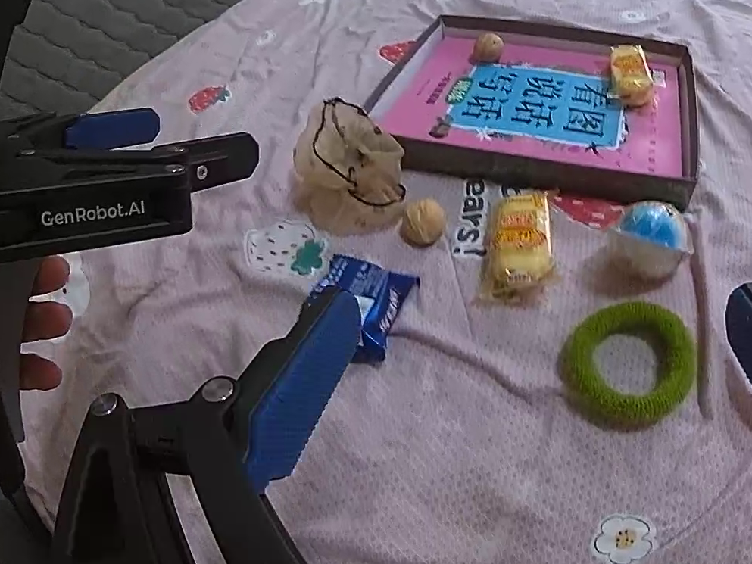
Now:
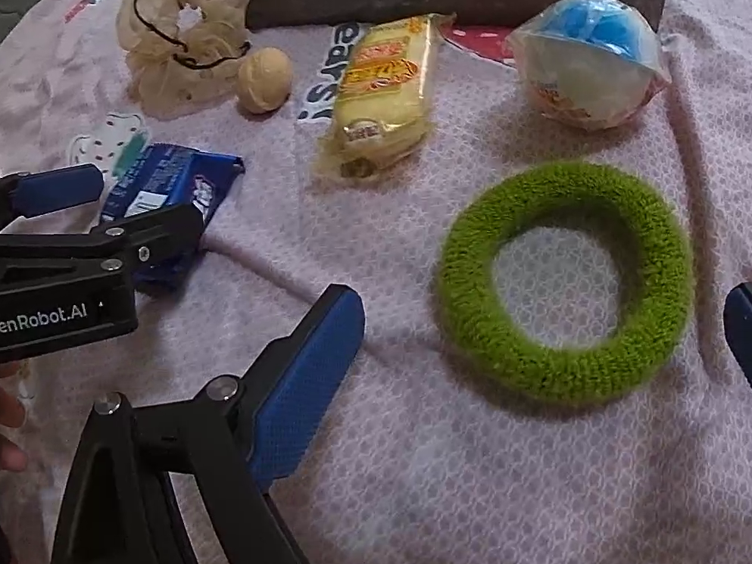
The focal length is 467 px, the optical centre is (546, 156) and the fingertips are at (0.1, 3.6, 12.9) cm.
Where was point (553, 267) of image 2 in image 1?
[623, 355]
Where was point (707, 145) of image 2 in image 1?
[712, 287]
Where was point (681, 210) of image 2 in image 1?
[693, 326]
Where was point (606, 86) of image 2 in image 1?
[658, 261]
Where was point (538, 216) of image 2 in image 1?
[616, 329]
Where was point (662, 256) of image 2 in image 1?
[681, 352]
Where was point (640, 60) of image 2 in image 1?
[678, 247]
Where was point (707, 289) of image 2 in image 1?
[703, 371]
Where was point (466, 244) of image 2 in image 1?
[578, 343]
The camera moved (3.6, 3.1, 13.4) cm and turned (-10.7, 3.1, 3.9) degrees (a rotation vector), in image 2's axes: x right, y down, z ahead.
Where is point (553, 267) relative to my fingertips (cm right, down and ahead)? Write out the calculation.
In image 1: (623, 355)
Lens distortion: too large to triangulate
Depth by eye ≈ 15.0 cm
Right of the camera = (x - centre x) * depth / focal length = (553 - 546) * 15.0 / 467 = 0.2 cm
Down from the camera = (y - centre y) * depth / focal length = (267 - 156) * 15.0 / 467 = 3.6 cm
From the fingertips = (right, down, depth) - fingertips = (0.2, 3.6, 15.0) - (0.1, 3.6, 12.9) = (0.1, 0.0, 2.1) cm
If I closed now, would that point be between the fingertips? no
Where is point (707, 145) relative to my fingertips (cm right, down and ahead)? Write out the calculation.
In image 1: (712, 287)
Lens distortion: too large to triangulate
Depth by eye ≈ 18.7 cm
Right of the camera ≈ 6.7 cm
Down from the camera ≈ -0.5 cm
From the fingertips = (right, down, depth) - fingertips = (6.7, -0.5, 18.7) - (0.1, 3.6, 12.9) = (6.6, -4.1, 5.8) cm
If I closed now, would that point be between the fingertips? no
